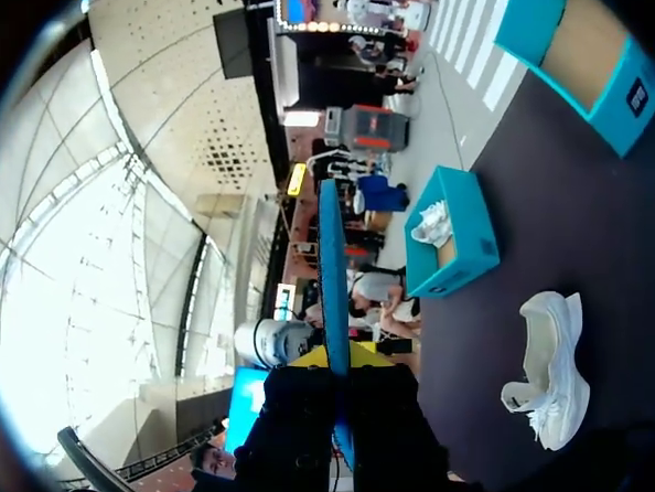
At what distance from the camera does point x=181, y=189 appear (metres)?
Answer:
It's about 5.01 m away.
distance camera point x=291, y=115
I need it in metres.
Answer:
Around 5.46 m.
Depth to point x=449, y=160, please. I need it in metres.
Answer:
Looks like 2.21 m.
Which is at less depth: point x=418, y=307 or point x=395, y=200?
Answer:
Point x=418, y=307, I think.
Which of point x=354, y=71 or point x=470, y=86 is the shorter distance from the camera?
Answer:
Point x=470, y=86, I think.
